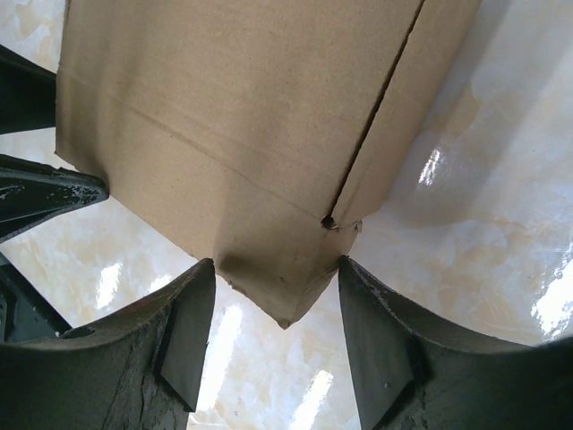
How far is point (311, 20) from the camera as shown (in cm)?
11.1

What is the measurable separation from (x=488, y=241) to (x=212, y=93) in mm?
125

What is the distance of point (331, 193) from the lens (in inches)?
4.56

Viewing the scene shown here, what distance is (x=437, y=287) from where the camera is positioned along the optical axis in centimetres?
15.5

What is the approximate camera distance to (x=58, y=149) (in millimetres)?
207

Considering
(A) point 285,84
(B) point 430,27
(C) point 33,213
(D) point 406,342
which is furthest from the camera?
(C) point 33,213

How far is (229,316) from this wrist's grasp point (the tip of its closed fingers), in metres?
0.089

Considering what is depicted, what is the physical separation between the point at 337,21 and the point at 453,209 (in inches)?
3.48

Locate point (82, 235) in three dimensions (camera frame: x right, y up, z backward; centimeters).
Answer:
(-17.2, -1.5, -29.5)

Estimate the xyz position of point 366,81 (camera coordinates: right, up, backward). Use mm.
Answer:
(24, 41, -104)

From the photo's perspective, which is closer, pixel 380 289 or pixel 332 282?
pixel 380 289

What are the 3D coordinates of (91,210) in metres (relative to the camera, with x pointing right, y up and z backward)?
(-0.158, 0.006, -0.284)

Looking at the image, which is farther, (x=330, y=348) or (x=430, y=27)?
(x=330, y=348)

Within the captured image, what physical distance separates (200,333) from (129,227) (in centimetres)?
16.9

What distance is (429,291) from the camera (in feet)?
0.514

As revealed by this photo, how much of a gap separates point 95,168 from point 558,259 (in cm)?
21.8

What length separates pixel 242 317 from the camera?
0.215 metres

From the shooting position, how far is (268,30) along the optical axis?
0.120 m

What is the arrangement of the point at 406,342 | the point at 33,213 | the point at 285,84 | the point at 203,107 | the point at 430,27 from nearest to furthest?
the point at 406,342 → the point at 430,27 → the point at 285,84 → the point at 203,107 → the point at 33,213

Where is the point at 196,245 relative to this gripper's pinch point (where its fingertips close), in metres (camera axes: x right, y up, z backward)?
(-0.036, 0.008, -0.006)

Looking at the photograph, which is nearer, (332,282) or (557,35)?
(557,35)

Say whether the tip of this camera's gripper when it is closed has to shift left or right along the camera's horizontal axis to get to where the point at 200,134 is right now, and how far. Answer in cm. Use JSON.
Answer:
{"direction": "left", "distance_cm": 3.1}

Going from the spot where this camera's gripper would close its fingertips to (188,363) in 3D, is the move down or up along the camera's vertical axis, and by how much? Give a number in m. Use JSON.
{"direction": "down", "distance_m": 0.023}

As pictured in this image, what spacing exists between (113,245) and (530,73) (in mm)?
280

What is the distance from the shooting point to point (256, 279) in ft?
0.459

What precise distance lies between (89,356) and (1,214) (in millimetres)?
161

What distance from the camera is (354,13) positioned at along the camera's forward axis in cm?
10.3
